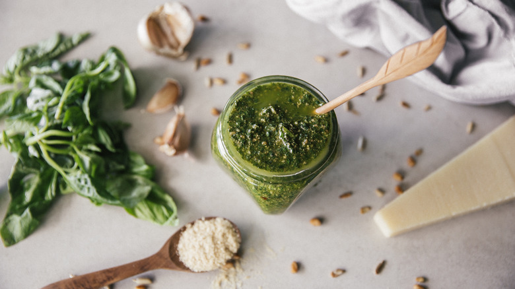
* **the glass jar rim aperture needed (inches):** 2.8
* **width (the garlic clove at (176,134)) (inches):** 0.8
* **gripper opening for the grated parmesan cheese (inches):** 1.5
* **the grated parmesan cheese or the wooden spoon at (397,66) in front:** wooden spoon
* **the jar of pesto at (276,139) - width (inches):** 3.0
* **the jar of pesto at (276,139) depth value (inches):** 11.3
